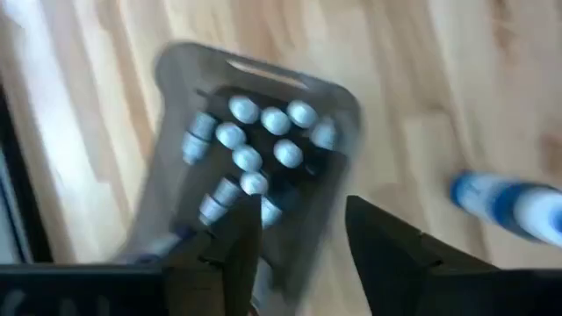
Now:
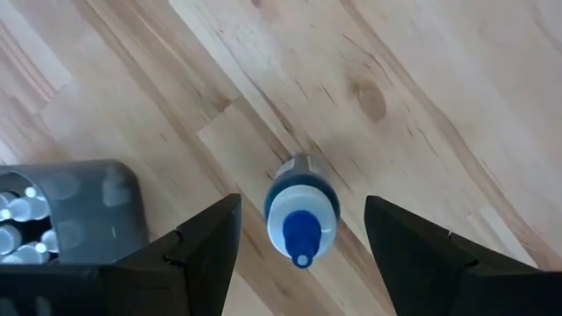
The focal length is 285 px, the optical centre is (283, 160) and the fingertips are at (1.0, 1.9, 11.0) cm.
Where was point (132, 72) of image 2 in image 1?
[374, 51]
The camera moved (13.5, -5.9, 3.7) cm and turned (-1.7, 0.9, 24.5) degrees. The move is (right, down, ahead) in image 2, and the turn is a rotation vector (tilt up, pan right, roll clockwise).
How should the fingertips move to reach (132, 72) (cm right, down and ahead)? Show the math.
In image 1: (374, 51)
Lens distortion: small
Without the rotation = (374, 51) rotated by (1.7, -0.9, -24.5) degrees = (315, 14)
Disparity in x = 315 - 132 = 183 px
Pixels from centre = 315 - 283 = 32 px
Depth = (focal length × move right - pixels from centre × move ahead) / disparity = (285 × 13.5 - 32 × 3.7) / 183 = (3847.5 - 118.4) / 183 = 3729.1 / 183 = 20.4 cm
Right of the camera = (x - centre x) × depth / focal length = (132 - 283) × 20.4 / 285 = -10.8 cm
Down from the camera = (y - centre y) × depth / focal length = (72 - 160) × 20.4 / 285 = -6.3 cm
From the fingertips = (right, down, depth) - fingertips = (-10.8, -6.3, 20.4) - (1.0, 1.9, 11.0) = (-11.8, -8.2, 9.4) cm
Is that point where the fingertips would close? no
